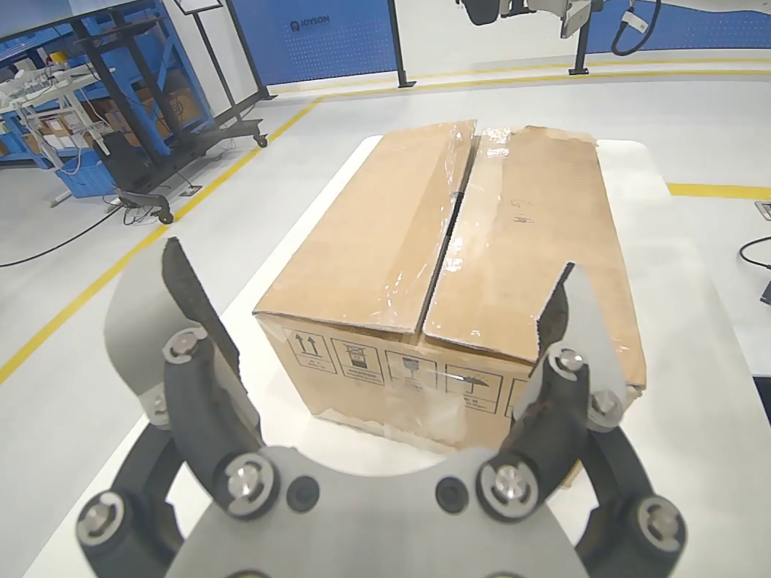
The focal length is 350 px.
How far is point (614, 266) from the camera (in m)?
0.23
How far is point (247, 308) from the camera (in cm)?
47.5
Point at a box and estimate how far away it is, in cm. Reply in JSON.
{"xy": [401, 316], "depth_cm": 22.5}
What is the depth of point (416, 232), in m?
0.29
